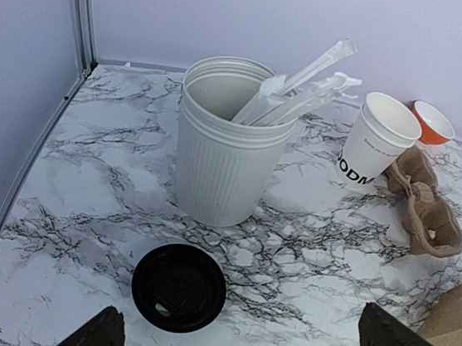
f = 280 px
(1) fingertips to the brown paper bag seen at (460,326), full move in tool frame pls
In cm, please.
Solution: Right: 22.7 centimetres; down: 13.3 centimetres; forward: 5.4 centimetres.
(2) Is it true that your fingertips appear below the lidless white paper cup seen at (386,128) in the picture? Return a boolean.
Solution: True.
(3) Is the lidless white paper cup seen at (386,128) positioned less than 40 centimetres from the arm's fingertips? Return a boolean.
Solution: True
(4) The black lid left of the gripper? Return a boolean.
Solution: True
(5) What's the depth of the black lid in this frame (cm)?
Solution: About 26.1 centimetres.
